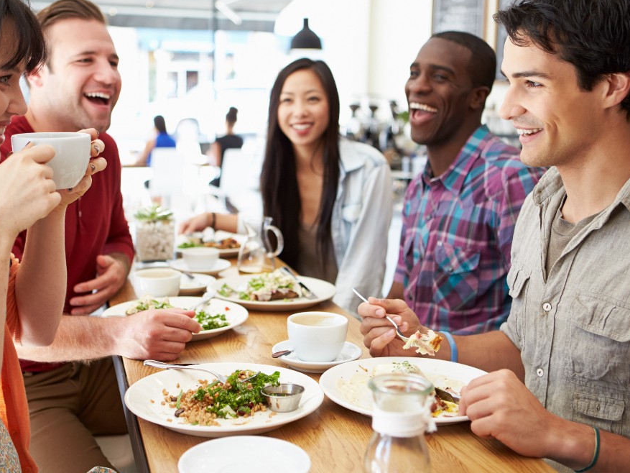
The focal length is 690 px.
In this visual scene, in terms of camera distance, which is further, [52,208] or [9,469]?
[9,469]

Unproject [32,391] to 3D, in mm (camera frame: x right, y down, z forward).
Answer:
(-830, 455, 2021)

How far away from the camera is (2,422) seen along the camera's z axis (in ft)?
4.40

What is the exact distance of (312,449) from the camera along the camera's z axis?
45.4 inches

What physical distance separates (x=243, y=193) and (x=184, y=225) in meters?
2.08

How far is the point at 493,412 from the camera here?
116 cm

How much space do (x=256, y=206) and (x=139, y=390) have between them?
2113 millimetres

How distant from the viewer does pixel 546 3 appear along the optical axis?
4.95 feet

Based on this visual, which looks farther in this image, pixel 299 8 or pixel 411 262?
pixel 299 8

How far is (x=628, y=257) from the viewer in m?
1.39

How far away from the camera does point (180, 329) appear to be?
1537 mm

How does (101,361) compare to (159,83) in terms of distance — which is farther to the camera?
(159,83)

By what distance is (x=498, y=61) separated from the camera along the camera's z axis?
6917 mm

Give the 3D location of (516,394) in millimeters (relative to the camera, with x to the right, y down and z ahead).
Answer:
(335, 263, 1176)

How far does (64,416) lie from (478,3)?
6504 millimetres

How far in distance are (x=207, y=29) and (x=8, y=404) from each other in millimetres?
8045

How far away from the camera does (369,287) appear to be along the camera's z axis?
2.99m

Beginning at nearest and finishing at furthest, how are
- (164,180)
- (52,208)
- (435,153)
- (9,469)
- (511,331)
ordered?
(52,208) < (9,469) < (511,331) < (435,153) < (164,180)

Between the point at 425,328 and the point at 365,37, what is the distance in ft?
26.4

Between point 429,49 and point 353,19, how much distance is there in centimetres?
666

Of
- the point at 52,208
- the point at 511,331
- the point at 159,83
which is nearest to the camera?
the point at 52,208

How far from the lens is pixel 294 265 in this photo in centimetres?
316

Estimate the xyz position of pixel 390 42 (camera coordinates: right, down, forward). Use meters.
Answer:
(0.95, -2.46, 8.80)
